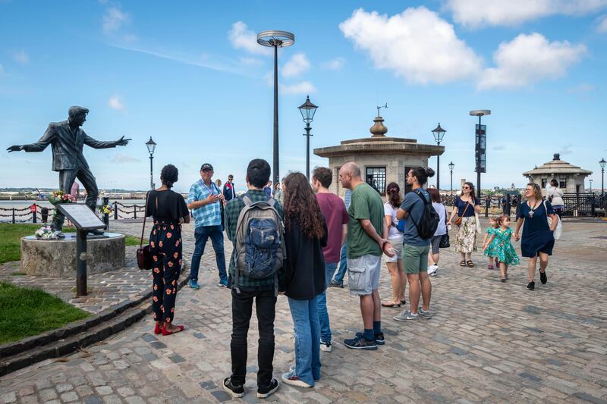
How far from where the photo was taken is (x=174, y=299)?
523cm

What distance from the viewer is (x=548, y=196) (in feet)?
55.1

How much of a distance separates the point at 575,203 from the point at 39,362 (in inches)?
1265

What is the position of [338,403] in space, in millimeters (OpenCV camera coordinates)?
(267, 1559, 3541)

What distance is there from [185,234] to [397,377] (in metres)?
14.0

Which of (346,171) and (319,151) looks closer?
(346,171)

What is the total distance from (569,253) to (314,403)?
11194 millimetres

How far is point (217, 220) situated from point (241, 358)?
389 centimetres

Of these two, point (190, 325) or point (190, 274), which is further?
point (190, 274)

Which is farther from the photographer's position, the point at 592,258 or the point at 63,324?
the point at 592,258

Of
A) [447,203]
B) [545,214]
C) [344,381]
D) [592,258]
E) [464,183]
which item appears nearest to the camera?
[344,381]

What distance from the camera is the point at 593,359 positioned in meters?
4.52

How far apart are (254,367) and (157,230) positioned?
1.95m

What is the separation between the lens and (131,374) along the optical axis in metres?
4.11

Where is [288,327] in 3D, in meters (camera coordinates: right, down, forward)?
(-0.18, 1.51, 5.52)

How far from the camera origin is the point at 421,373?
4.14 m

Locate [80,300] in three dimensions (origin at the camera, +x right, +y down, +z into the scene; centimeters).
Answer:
(-303, 134, 624)

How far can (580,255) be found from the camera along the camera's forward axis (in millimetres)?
11836

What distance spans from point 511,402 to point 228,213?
2.67 metres

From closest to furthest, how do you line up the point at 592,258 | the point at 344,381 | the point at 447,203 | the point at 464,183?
the point at 344,381 < the point at 464,183 < the point at 592,258 < the point at 447,203

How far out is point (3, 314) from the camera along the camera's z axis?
5180mm

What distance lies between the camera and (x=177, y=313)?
6.14 metres

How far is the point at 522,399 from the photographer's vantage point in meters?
3.63
